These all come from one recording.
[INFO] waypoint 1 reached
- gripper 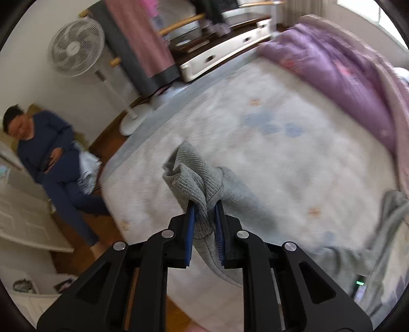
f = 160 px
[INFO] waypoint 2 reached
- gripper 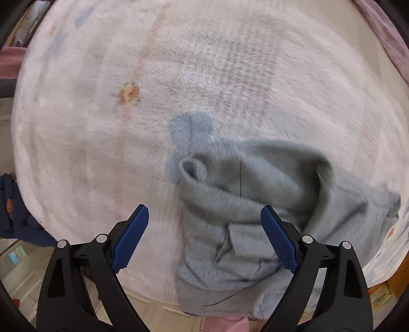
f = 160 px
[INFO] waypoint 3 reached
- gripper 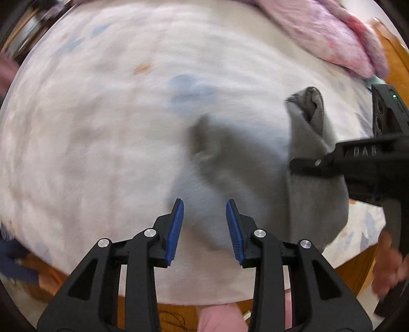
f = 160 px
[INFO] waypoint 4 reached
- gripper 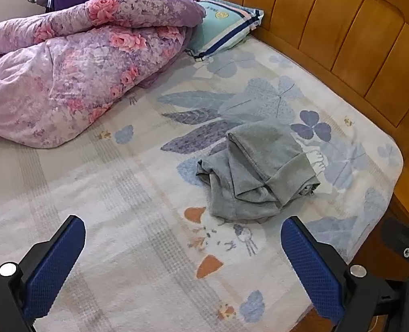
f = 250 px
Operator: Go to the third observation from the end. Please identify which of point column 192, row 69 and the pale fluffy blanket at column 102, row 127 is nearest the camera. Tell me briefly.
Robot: The closer one is point column 192, row 69.
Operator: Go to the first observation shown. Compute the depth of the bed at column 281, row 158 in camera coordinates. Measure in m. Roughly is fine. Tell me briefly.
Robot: The camera is 0.41 m from the bed at column 281, row 158.
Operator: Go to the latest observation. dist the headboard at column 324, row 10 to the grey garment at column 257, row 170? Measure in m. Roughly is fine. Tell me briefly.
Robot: Approximately 0.72 m.
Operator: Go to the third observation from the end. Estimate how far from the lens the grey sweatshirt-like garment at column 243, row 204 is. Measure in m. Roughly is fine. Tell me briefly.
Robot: Close to 0.15 m.
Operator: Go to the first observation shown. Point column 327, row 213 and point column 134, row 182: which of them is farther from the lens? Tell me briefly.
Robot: Point column 134, row 182 is farther.
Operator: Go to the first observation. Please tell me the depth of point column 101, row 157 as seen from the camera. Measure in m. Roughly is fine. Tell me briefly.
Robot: I'd estimate 1.35 m.
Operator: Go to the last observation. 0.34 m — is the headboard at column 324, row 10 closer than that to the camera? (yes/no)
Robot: no
